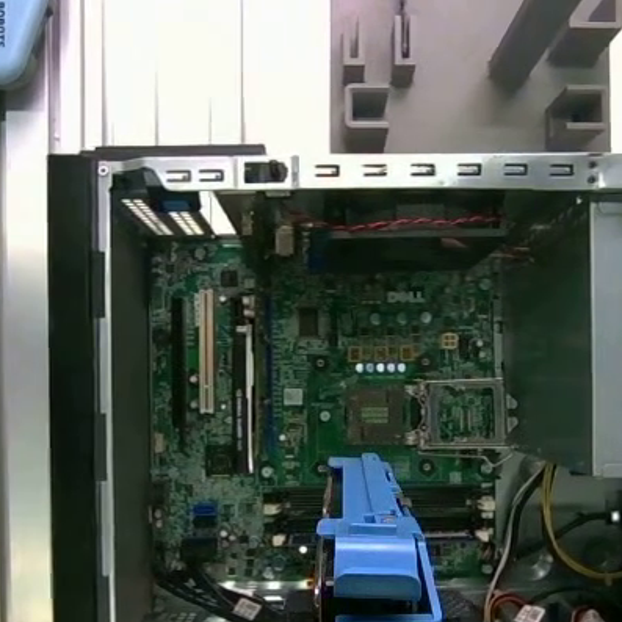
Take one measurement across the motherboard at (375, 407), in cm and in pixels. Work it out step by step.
True span ≈ 24.7 cm
Endpoints: (153, 410), (506, 406)
Apparent span = √((506 - 153)² + (410 - 406)²) = 353 px
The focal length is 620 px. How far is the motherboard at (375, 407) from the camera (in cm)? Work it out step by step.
Depth = focal length · true span / apparent span = 620 · 24.7 / 353 = 43.4 cm
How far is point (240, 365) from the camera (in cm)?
37.3
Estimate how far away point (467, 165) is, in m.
0.289
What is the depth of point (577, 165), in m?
0.291
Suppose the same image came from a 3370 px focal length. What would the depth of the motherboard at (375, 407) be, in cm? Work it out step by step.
Depth = focal length · true span / apparent span = 3370 · 24.7 / 353 = 235.8 cm
